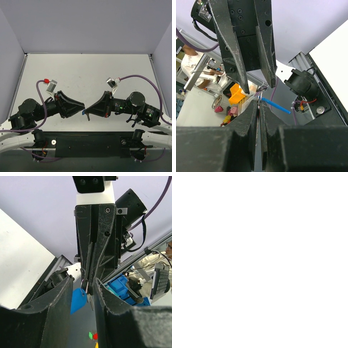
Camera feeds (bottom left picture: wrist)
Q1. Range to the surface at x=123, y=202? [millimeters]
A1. approximately 266 mm

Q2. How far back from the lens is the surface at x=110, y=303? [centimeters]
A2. approximately 7.9 cm

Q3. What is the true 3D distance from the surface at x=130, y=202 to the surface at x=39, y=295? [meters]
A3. approximately 0.482 m

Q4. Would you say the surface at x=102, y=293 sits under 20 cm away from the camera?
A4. yes

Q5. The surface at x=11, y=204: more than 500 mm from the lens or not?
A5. yes

